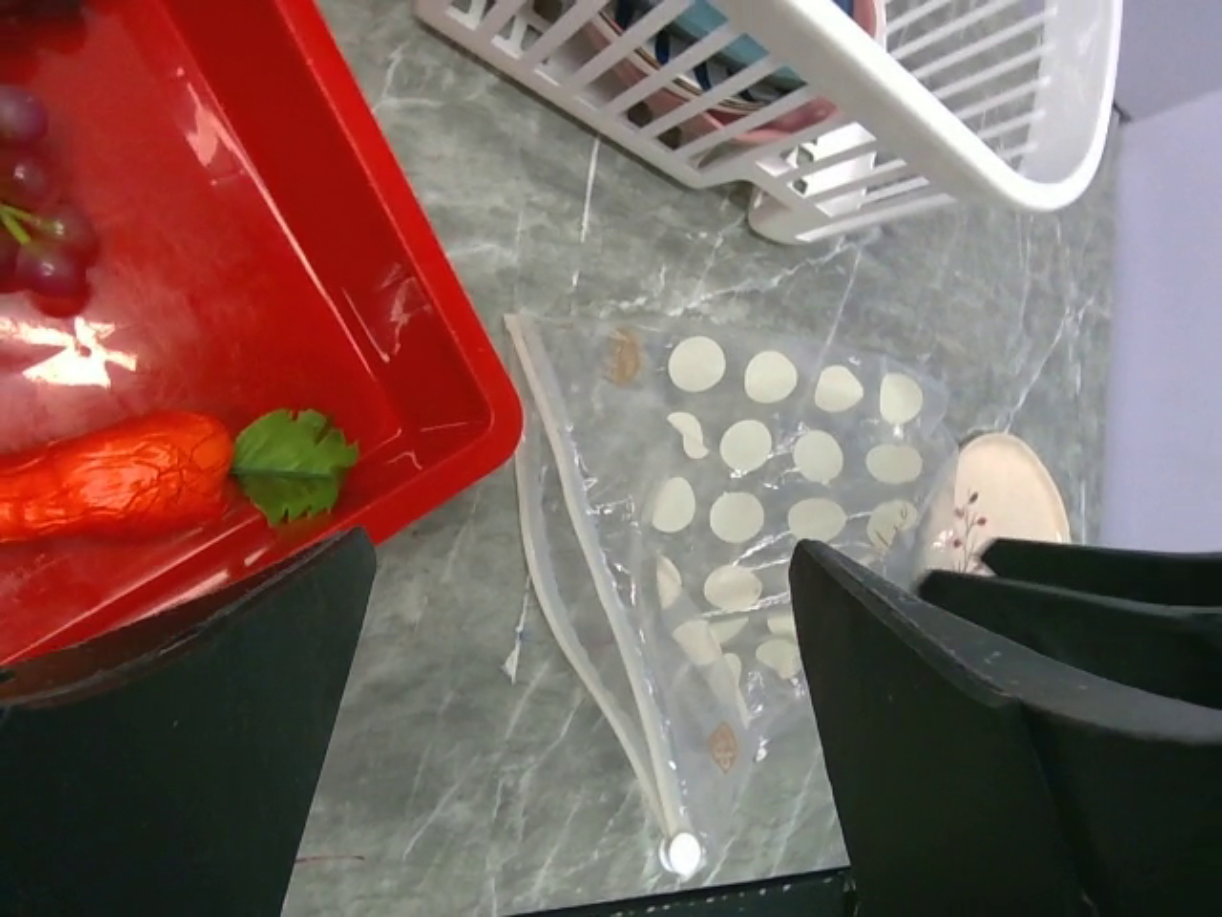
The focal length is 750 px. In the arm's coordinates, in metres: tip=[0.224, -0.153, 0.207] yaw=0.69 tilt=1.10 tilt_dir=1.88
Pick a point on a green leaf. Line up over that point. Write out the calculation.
Green leaf: pixel (294, 459)
Spot straight below the gripper: (378, 539)
Error right in the picture: about -0.018 m
Error up in the picture: about 0.028 m
Picture right, in the arm's axes = (cos(yaw), sin(yaw)) = (cos(0.69), sin(0.69)) = (0.771, 0.637)
Picture up, in the arm's axes = (-sin(yaw), cos(yaw)) = (-0.637, 0.771)
Move = error right * picture right + error up * picture up = -0.018 * (0.771, 0.637) + 0.028 * (-0.637, 0.771) = (-0.032, 0.010) m
New position = tip + move = (0.224, -0.153) + (-0.032, 0.010) = (0.192, -0.143) m
Length of the move = sqrt((-0.032)^2 + 0.010^2) = 0.034 m
Lined up already (within 0.02 m)? 0.034 >= 0.02, so no
